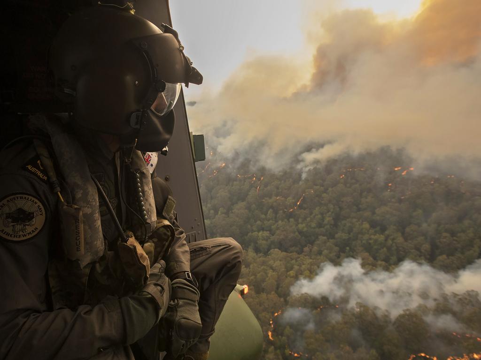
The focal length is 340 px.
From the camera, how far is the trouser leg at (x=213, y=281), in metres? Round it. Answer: The trouser leg at (x=213, y=281) sits about 0.88 metres away.
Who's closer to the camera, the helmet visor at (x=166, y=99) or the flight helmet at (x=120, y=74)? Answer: The flight helmet, it seems.
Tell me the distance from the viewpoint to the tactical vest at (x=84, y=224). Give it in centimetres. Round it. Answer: Its depth is about 63 centimetres.
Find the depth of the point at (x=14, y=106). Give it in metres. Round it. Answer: Roughly 0.78 metres from the viewpoint.
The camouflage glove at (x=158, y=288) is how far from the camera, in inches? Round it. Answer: Maybe 27 inches.
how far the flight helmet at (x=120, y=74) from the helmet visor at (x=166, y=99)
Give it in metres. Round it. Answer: I get 0.13 metres.
